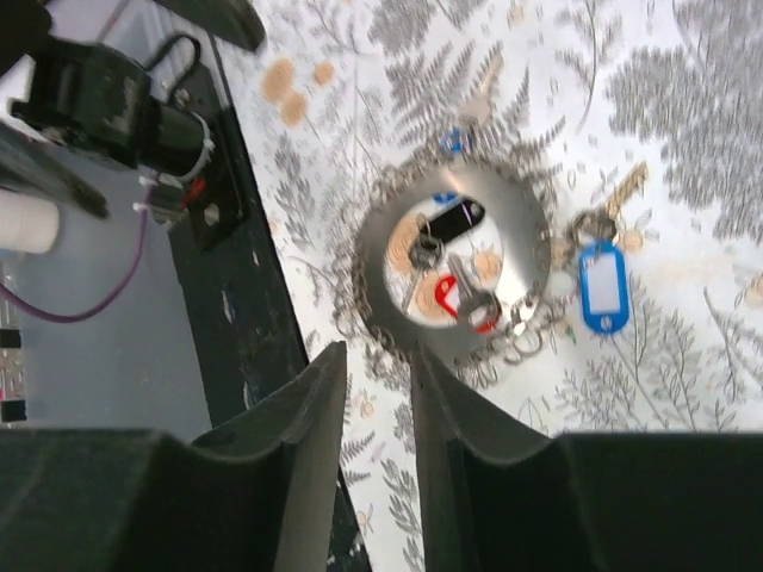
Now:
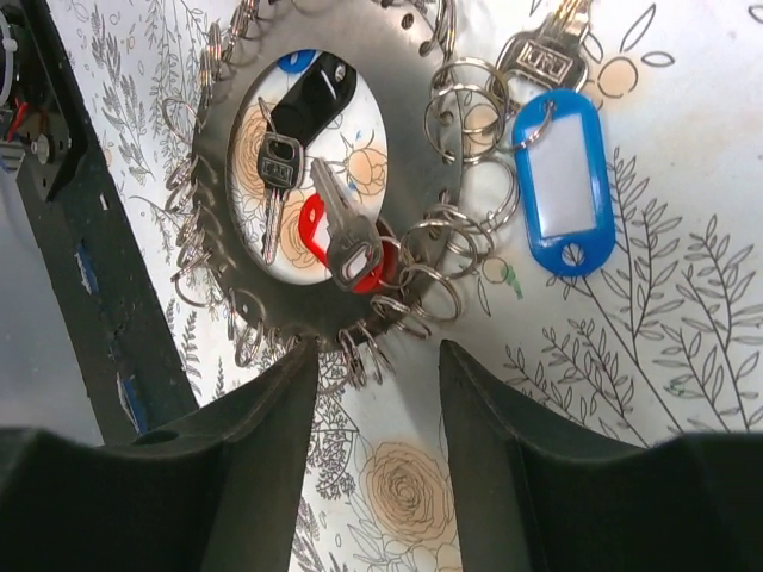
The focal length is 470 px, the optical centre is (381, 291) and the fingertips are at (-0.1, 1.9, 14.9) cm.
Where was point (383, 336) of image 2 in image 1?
[486, 361]
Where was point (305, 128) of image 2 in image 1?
[446, 235]
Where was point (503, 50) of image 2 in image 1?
[574, 216]
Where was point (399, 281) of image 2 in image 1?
[503, 329]
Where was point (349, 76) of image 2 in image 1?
[480, 212]
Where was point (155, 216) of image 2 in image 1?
[309, 272]
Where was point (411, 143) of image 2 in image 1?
[518, 254]
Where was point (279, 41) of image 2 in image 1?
[435, 184]
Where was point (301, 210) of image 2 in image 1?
[435, 281]
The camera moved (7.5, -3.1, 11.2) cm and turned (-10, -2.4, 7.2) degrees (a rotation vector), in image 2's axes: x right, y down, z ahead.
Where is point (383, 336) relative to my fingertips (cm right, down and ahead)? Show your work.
Match in image 1: (486, 361)
Lens distortion: small
With the camera's turn undone = (486, 361) rotated by (10, 2.4, -7.2) degrees = (509, 264)
Shift in x = 509 - 383 = 126 px
Pixels from centre = 509 - 381 = 128 px
Depth = (focal length × move right - pixels from centre × move ahead) / shift = (470 × 7.5 - 128 × 11.2) / 126 = (3525 - 1433.6) / 126 = 2091.4 / 126 = 16.6 cm
Right of the camera = (x - centre x) × depth / focal length = (383 - 381) × 16.6 / 470 = 0.1 cm
Down from the camera = (y - centre y) × depth / focal length = (336 - 291) × 16.6 / 470 = 1.6 cm
From the fingertips = (right, down, depth) - fingertips = (0.1, 1.6, 16.6) - (-0.1, 1.9, 14.9) = (0.2, -0.3, 1.7) cm
Would closing now pinch that exact spot? maybe
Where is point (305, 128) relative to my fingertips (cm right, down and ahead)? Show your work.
Match in image 1: (446, 235)
Lens distortion: small
With the camera's turn undone = (446, 235) rotated by (10, 2.4, -7.2) degrees = (456, 139)
Shift in x = 456 - 305 = 151 px
Pixels from centre = 456 - 381 = 75 px
Depth = (focal length × move right - pixels from centre × move ahead) / shift = (470 × 7.5 - 75 × 11.2) / 151 = (3525 - 840) / 151 = 2685 / 151 = 17.8 cm
Right of the camera = (x - centre x) × depth / focal length = (305 - 381) × 17.8 / 470 = -2.9 cm
Down from the camera = (y - centre y) × depth / focal length = (128 - 291) × 17.8 / 470 = -6.2 cm
From the fingertips = (right, down, depth) - fingertips = (-2.9, -6.2, 17.8) - (-0.1, 1.9, 14.9) = (-2.8, -8.1, 2.9) cm
Would closing now pinch that exact spot? no
